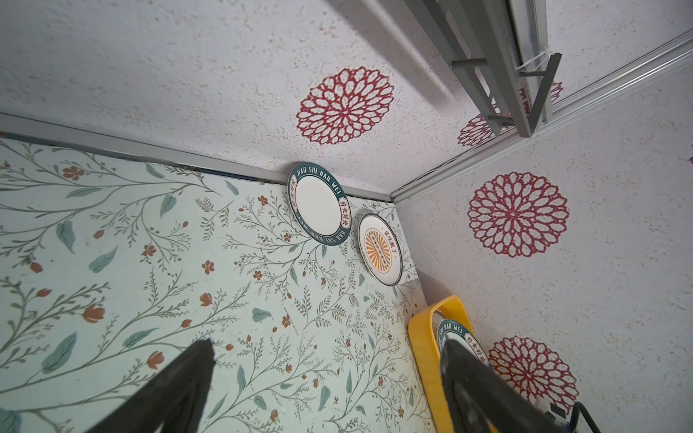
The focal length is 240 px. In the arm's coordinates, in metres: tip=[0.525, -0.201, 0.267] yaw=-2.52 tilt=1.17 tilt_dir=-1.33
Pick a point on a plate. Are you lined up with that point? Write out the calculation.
Plate: pixel (318, 200)
Going straight down, the gripper lands at: (161, 370)
Gap right in the image ≈ 0.208 m
Gap up in the image ≈ 0.302 m
Image right, in the arm's axes = (cos(yaw), sin(yaw)) = (cos(-2.52), sin(-2.52)) = (-0.813, -0.582)
Image up, in the arm's axes = (-sin(yaw), cos(yaw)) = (0.582, -0.813)
Move = gap right × image right + gap up × image up = 0.208 × (-0.813, -0.582) + 0.302 × (0.582, -0.813) = (0.007, -0.367) m
Target = tip + move = (0.525, -0.201) + (0.007, -0.367) = (0.532, -0.568) m
Distance to move = √(0.007² + (-0.367)²) = 0.367 m
Lined up (within 0.02 m)? 0.367 ≥ 0.02, so no
